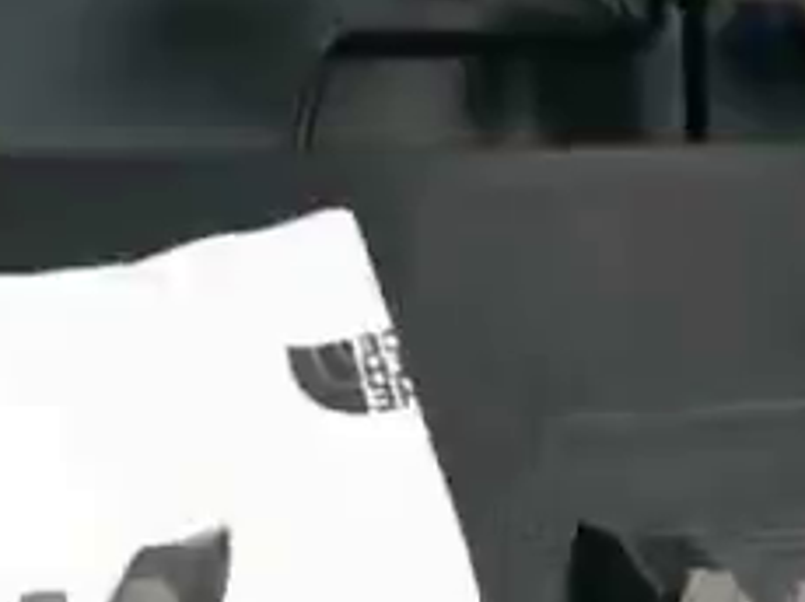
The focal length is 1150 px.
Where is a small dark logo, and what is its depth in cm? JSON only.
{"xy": [351, 376], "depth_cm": 26.2}
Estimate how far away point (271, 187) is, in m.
0.323
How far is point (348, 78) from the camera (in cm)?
194.8
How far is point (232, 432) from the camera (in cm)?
25.2
